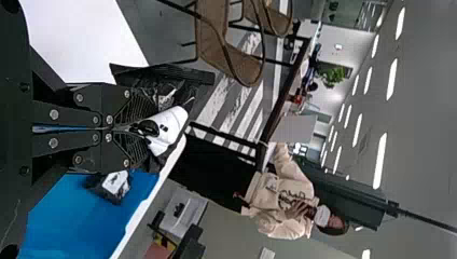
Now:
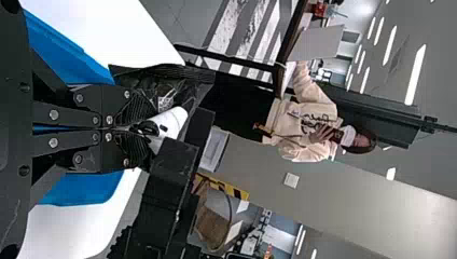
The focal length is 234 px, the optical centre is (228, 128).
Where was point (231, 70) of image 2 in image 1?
[215, 140]
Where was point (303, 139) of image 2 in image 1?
[279, 214]
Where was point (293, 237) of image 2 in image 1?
out of view
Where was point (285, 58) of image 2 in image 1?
[267, 138]
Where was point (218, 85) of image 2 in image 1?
[204, 154]
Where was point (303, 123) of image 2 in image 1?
[280, 198]
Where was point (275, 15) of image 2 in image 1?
[259, 93]
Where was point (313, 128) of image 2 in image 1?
[289, 204]
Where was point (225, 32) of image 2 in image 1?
[214, 105]
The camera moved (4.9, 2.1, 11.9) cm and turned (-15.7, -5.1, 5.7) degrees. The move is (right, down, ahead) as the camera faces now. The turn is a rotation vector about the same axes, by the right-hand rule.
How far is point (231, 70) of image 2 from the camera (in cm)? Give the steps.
Match in image 1: (215, 140)
Lens distortion: small
Without the rotation = (215, 140) rotated by (15.7, 5.1, -5.7) degrees = (234, 75)
Disparity in y = 75 - 70 = 5 px, too small to triangulate
Estimated depth ≈ 321.2 cm
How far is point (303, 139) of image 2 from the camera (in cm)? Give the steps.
Match in image 1: (279, 214)
Lens distortion: small
Without the rotation = (279, 214) rotated by (15.7, 5.1, -5.7) degrees = (303, 141)
Disparity in y = 141 - 139 = 2 px, too small to triangulate
Estimated depth ≈ 155.2 cm
